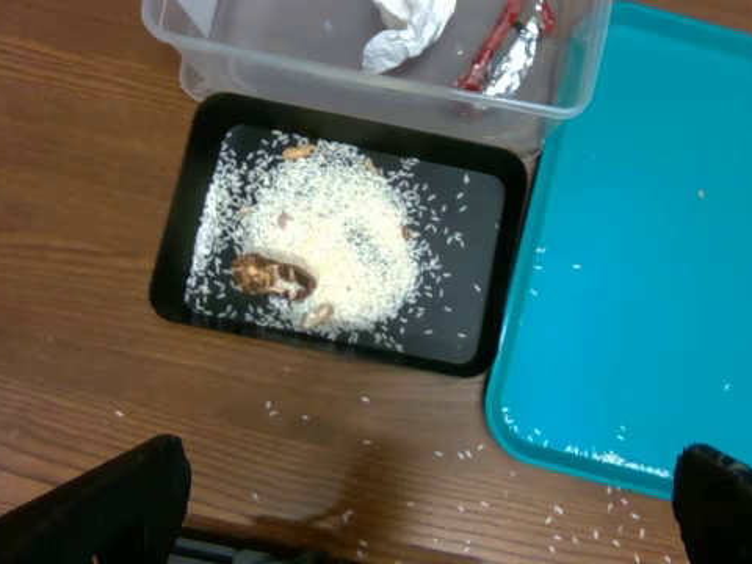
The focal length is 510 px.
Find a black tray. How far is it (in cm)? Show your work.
Location: (238, 119)
Endpoints: (173, 202), (510, 268)
Apparent span = sqrt((510 - 173)^2 + (268 - 202)^2) = 343 px
True span: about 27.6 cm
Depth = focal length * true span / apparent span = 510 * 27.6 / 343 = 41.0 cm
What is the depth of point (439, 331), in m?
0.424
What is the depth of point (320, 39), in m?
0.444
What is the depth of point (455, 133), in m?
0.413
